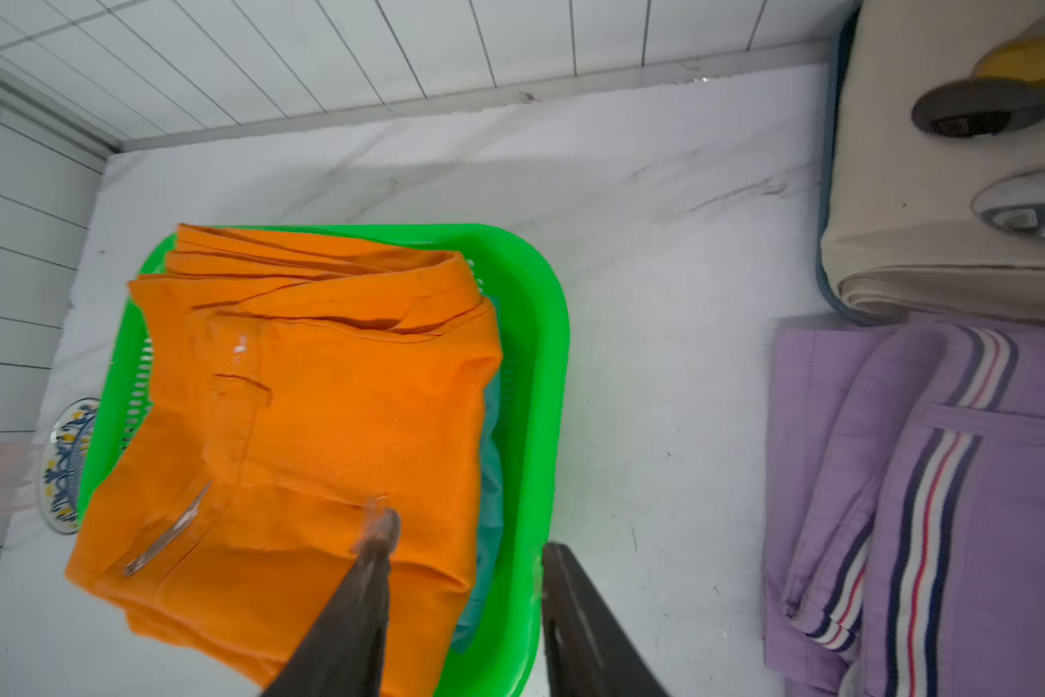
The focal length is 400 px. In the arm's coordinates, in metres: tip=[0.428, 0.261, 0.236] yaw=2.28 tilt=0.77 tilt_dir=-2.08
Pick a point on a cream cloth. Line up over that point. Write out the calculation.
Cream cloth: pixel (912, 196)
Going straight down, the gripper lands at: (546, 504)
Error right in the image ≈ 0.209 m
Error up in the image ≈ 0.157 m
Image right, in the arm's axes = (cos(yaw), sin(yaw)) = (cos(2.28), sin(2.28)) = (-0.651, 0.759)
Image up, in the arm's axes = (-sin(yaw), cos(yaw)) = (-0.759, -0.651)
Move = error right × image right + error up × image up = 0.209 × (-0.651, 0.759) + 0.157 × (-0.759, -0.651) = (-0.255, 0.056) m
New position = tip + move = (0.428, 0.261) + (-0.255, 0.056) = (0.173, 0.317) m
Length of the move = √((-0.255)² + 0.056²) = 0.261 m
Lined up to begin with (within 0.02 m)? 0.261 ≥ 0.02, so no
